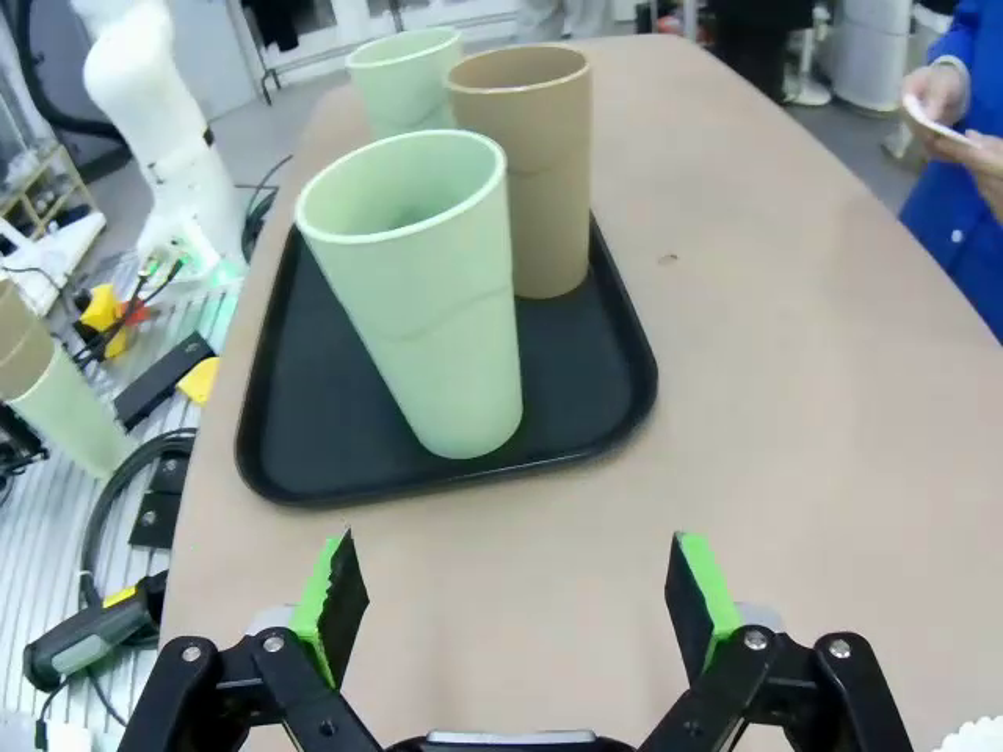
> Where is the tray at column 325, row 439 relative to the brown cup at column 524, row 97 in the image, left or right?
left
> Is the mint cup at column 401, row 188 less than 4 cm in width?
no
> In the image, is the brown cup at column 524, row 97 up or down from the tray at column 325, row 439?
up
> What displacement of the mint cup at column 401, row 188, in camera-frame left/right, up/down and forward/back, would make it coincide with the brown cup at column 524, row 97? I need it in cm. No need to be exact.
right 6 cm, up 5 cm, forward 1 cm
